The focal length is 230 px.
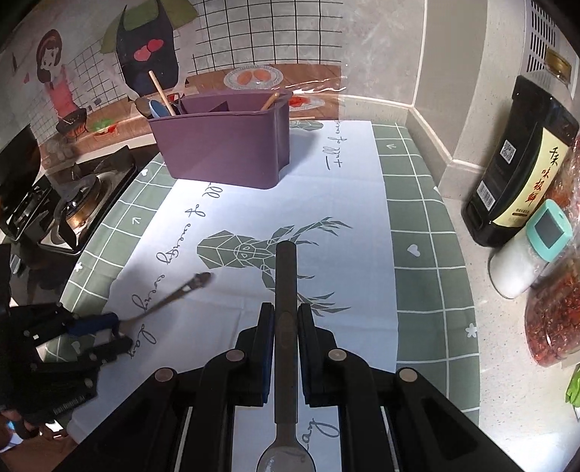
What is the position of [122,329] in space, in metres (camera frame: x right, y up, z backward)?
(-0.172, -0.093, -0.179)

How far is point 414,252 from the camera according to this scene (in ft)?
0.726

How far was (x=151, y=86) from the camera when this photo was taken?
0.379 metres

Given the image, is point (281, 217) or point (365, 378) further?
point (281, 217)

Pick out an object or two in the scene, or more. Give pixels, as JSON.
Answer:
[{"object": "black-handled spoon", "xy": [286, 295]}]

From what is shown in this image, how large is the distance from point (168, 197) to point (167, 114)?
12.1cm

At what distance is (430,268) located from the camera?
0.674ft

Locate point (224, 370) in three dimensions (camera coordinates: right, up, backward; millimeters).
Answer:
(-21, -43, -63)

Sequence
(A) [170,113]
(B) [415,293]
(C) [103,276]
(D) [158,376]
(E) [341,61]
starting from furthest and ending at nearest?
(E) [341,61]
(A) [170,113]
(C) [103,276]
(B) [415,293]
(D) [158,376]

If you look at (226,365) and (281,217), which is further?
(281,217)

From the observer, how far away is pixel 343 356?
0.232 ft

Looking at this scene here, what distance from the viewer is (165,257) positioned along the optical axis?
235 mm

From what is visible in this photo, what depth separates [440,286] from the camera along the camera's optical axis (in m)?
0.190

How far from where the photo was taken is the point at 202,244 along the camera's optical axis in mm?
244

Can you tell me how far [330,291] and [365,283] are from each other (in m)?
0.034

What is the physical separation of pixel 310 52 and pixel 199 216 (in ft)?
1.129

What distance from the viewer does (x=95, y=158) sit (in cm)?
44.2

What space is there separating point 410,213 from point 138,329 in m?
0.325
